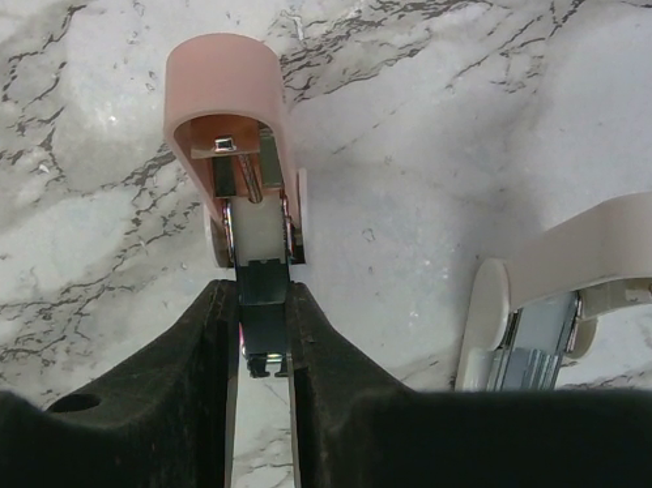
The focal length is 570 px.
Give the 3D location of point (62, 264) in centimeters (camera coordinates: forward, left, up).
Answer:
(17.2, 8.3, -0.6)

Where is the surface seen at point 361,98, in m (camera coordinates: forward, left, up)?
(0.161, -0.010, 0.042)

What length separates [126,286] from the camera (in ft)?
0.574

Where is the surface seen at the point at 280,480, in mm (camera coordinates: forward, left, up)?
(195, 16, -81)

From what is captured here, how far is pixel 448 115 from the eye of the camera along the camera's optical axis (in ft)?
0.535

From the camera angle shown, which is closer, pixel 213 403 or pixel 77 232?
pixel 213 403

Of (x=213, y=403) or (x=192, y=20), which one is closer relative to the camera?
(x=213, y=403)

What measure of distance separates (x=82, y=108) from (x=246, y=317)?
0.078m

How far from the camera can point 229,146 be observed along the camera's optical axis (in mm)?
101

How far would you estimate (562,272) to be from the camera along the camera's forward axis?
126 mm

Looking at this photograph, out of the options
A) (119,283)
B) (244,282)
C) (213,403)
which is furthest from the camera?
(119,283)

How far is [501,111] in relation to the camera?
0.535 ft

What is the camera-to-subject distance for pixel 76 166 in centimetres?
16.4

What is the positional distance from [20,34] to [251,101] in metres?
0.102

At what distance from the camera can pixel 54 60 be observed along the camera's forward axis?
15.6cm

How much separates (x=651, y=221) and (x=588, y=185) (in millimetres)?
68

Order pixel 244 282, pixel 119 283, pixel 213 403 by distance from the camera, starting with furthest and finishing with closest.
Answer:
pixel 119 283 → pixel 244 282 → pixel 213 403

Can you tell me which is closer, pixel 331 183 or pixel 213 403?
pixel 213 403

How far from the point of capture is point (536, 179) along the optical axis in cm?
16.9

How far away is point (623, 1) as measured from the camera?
0.156 m

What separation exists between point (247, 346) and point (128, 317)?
1.87 inches

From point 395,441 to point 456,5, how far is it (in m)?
0.148

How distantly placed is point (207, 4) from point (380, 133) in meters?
0.061
